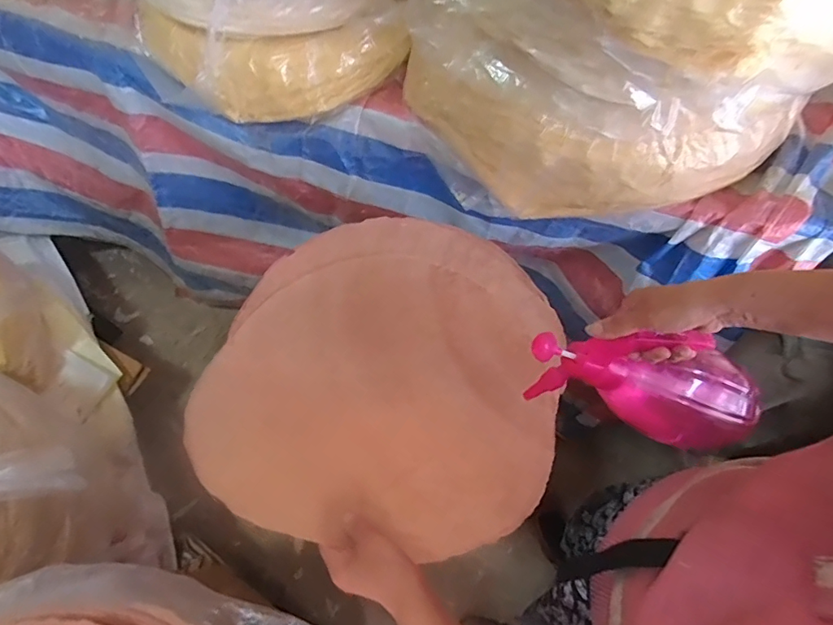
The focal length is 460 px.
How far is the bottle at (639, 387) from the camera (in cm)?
52.5
